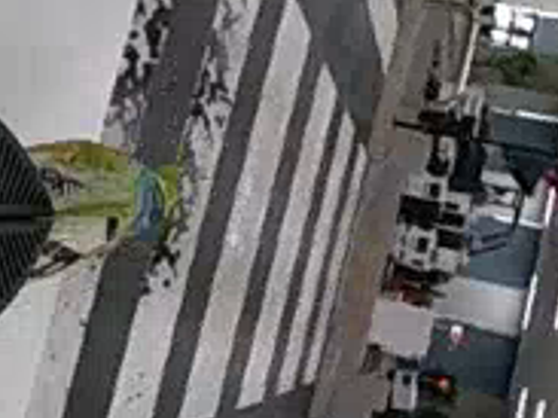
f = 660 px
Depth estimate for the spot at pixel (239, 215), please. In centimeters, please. It's 333.5cm away.
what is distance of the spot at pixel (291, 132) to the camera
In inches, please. Maybe 153.8in.
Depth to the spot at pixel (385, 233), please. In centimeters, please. Its depth is about 778.6cm.
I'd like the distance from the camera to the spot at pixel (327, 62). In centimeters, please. Its depth is about 434.1cm.
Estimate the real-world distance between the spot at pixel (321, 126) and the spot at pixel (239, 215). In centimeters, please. 146.4cm or so.
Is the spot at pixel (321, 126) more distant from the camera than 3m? yes
